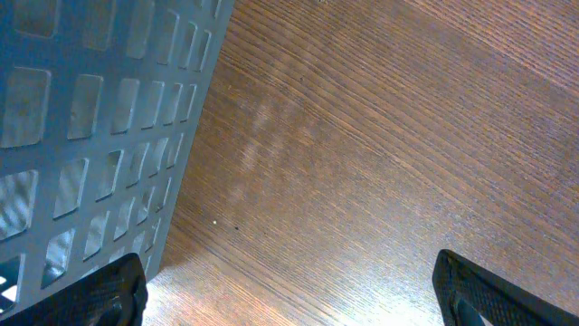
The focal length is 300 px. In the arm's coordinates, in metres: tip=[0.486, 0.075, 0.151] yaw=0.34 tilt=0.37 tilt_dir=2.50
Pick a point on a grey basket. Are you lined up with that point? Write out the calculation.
Grey basket: at (107, 60)
Spot straight below the gripper: (328, 176)
Error right in the picture: about -0.076 m
Error up in the picture: about 0.069 m
Picture right, in the arm's axes = (cos(yaw), sin(yaw)) = (cos(0.34), sin(0.34)) = (0.943, 0.333)
Picture up, in the arm's axes = (-sin(yaw), cos(yaw)) = (-0.333, 0.943)
Move = error right * picture right + error up * picture up = -0.076 * (0.943, 0.333) + 0.069 * (-0.333, 0.943) = (-0.095, 0.040) m
Target = tip + move = (0.486, 0.075) + (-0.095, 0.040) = (0.391, 0.115) m
Length of the move = sqrt((-0.095)^2 + 0.040^2) = 0.103 m
Lined up (within 0.02 m)? 0.103 >= 0.02, so no
